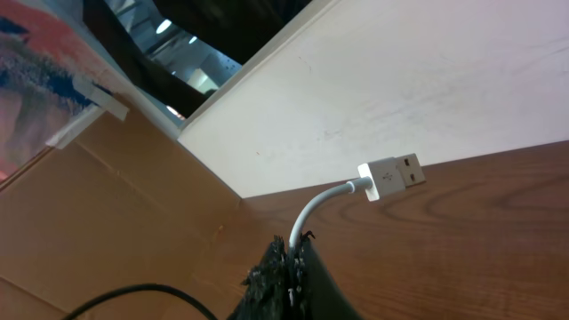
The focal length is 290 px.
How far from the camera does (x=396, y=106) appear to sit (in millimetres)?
511

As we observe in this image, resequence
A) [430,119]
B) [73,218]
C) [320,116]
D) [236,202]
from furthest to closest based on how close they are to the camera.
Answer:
[236,202], [73,218], [320,116], [430,119]

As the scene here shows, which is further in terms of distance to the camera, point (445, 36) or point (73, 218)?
point (73, 218)

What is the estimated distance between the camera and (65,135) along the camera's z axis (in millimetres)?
891

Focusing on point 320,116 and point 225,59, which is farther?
point 225,59

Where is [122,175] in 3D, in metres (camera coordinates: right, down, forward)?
(-0.533, 0.057, 0.958)

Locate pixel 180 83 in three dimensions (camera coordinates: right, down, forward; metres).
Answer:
(-0.315, -0.235, 0.898)

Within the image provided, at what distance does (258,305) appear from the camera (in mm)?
61

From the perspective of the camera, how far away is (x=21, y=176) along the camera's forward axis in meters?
0.812

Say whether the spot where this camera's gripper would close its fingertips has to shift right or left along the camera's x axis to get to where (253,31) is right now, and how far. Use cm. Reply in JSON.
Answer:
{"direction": "left", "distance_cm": 5.9}

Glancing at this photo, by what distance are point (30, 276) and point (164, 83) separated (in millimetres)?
668

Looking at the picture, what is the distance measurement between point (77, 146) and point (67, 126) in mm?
69

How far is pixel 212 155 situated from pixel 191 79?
292 millimetres

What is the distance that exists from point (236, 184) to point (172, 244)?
12.37 inches

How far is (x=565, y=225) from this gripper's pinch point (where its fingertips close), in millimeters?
419

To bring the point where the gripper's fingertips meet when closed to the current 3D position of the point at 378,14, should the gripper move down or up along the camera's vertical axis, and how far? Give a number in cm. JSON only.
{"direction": "up", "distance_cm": 24.2}

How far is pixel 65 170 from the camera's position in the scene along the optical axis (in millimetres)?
872

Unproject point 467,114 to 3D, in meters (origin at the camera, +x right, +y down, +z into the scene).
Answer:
(0.294, -0.070, 0.454)

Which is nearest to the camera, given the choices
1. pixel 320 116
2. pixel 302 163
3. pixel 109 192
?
pixel 320 116

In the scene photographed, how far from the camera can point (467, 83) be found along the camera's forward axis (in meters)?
0.421

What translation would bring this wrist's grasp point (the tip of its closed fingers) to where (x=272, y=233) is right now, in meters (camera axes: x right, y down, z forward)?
(-0.026, 0.177, 0.721)

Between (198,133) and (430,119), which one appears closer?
(430,119)

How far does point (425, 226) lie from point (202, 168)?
85.7 cm

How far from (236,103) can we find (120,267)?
0.644 meters

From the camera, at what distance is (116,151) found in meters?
0.964

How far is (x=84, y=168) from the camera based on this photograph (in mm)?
900

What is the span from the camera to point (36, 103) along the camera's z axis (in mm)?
866
